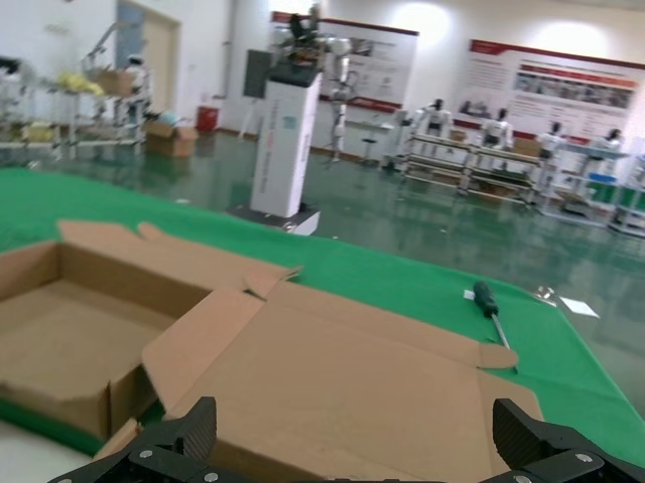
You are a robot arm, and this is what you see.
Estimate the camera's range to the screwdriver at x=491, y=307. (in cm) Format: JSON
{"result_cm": 63.2}
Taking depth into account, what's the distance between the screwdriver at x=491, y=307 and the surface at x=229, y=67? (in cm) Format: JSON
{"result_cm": 730.9}
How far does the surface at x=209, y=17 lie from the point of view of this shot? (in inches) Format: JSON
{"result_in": 255.4}
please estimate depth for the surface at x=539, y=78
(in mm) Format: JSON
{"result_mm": 5889}
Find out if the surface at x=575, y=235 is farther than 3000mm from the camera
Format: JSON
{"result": true}
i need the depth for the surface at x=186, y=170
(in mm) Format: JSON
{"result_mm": 4593}
